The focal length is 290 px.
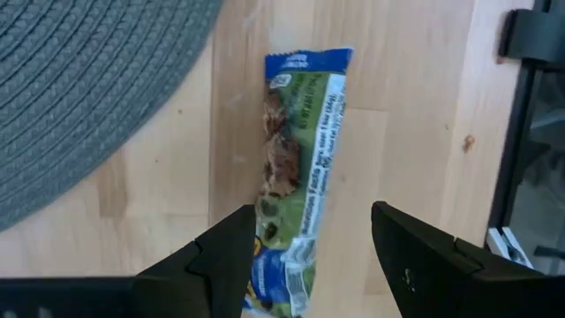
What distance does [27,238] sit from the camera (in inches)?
4.76

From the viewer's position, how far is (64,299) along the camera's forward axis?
0.035 m

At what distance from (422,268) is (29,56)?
153 millimetres

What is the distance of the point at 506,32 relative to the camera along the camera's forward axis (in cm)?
17.0

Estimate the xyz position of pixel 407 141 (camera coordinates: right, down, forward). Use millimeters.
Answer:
(72, -12, 169)

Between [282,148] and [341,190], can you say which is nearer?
[282,148]

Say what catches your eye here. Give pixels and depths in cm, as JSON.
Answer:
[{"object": "grey round mat", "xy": [79, 97], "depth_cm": 11.6}]

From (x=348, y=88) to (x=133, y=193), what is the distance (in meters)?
0.116

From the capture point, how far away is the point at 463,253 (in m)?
0.065

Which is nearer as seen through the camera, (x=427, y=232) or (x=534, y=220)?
(x=427, y=232)

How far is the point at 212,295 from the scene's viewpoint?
0.202 ft

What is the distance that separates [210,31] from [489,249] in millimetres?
227

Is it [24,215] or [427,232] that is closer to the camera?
[427,232]

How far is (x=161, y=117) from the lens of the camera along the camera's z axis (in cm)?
12.6

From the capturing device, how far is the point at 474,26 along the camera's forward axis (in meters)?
0.164

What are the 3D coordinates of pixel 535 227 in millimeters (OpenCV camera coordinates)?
(194, 50, 219)

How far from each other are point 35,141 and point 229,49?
88 mm

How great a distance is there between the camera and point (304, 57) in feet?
0.418
